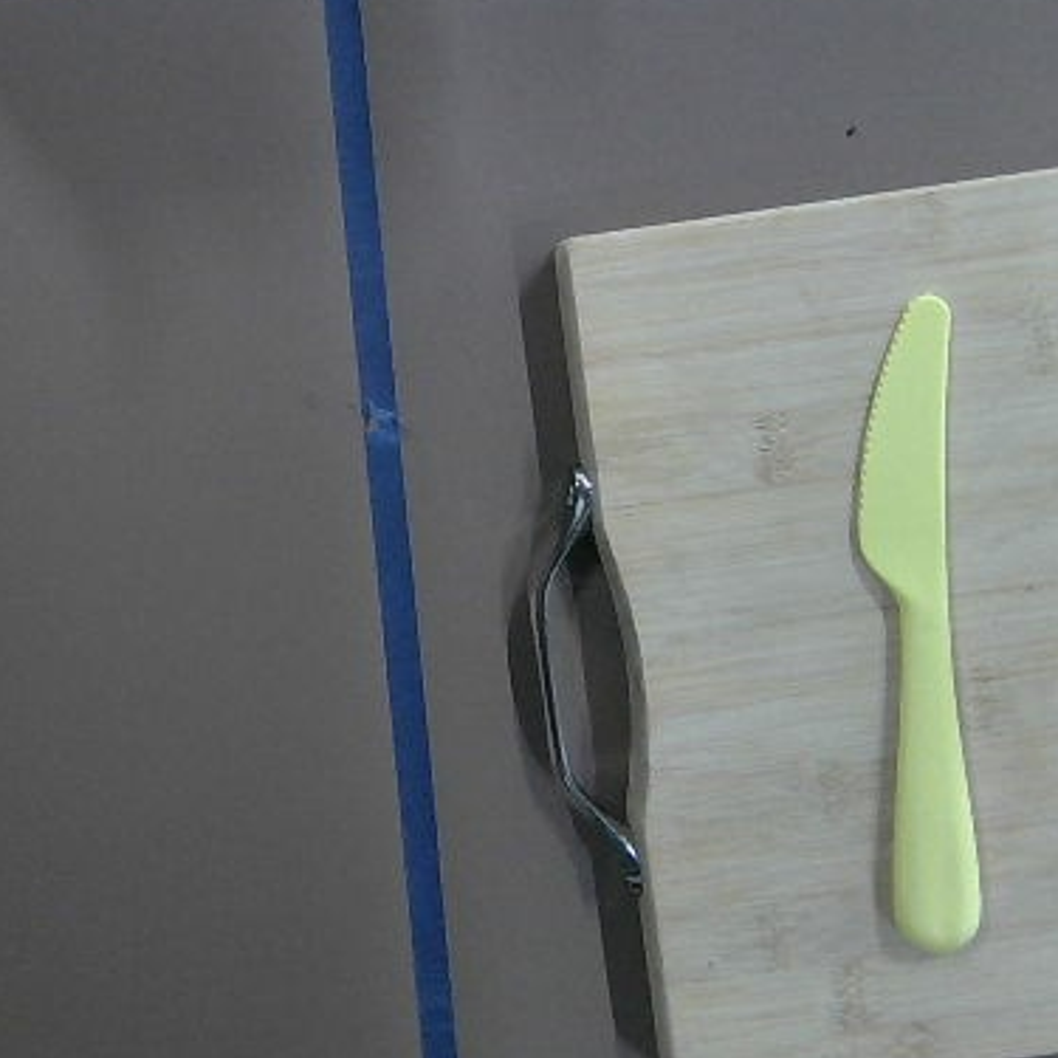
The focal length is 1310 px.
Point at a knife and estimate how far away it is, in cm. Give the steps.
Pixel: (901, 512)
Endpoints: (897, 321), (931, 952)
Span in pixels = √((931 - 897)² + (952 - 321)²) = 632 px
Physical span ≈ 17.2 cm
Depth = focal length · physical span / span in pixels = 1310 · 17.2 / 632 = 35.7 cm
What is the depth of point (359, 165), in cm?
36.5
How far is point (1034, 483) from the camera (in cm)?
35.3
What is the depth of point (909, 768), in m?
0.35
